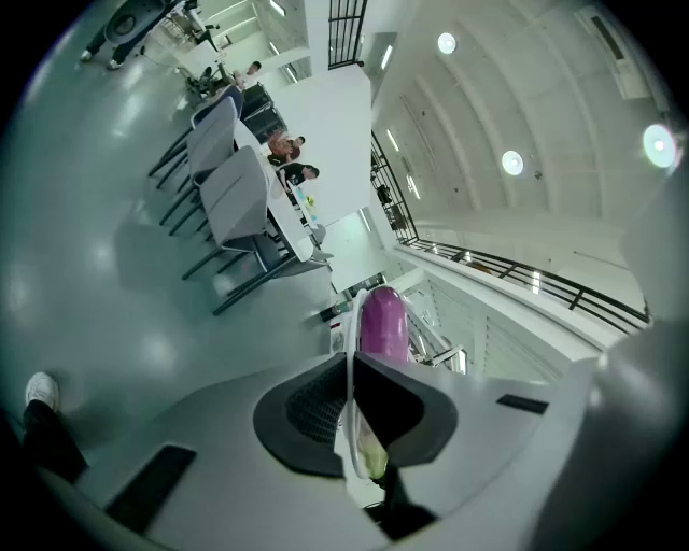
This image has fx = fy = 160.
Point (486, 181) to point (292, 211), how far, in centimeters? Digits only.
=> 648.9
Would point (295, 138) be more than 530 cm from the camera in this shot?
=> No.
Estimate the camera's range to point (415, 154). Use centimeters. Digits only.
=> 621.2
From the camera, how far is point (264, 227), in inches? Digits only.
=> 29.7
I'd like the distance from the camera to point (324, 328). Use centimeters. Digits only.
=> 330.0
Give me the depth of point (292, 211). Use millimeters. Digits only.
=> 1302
